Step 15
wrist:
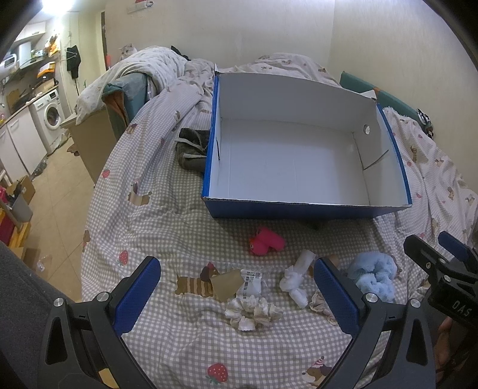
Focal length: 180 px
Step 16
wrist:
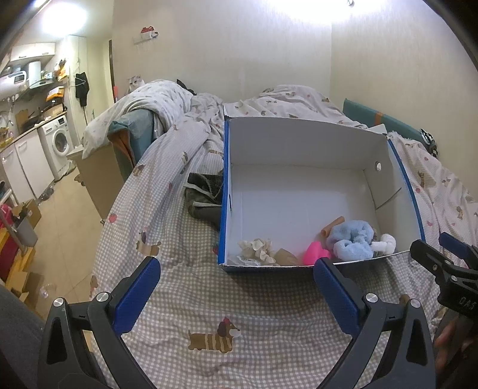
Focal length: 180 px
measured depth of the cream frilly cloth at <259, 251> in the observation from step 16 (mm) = 264
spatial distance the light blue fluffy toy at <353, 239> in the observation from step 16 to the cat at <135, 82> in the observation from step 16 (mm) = 1506
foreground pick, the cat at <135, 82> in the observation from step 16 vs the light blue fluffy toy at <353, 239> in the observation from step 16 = light blue fluffy toy
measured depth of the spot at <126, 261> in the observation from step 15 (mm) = 235
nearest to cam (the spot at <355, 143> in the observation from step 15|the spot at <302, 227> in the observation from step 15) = spot at <302, 227> in the observation from step 15
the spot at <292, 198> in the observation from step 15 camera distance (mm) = 320
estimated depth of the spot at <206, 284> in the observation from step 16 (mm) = 261
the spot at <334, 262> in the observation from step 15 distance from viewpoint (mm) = 248
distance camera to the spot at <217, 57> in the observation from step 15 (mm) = 1179
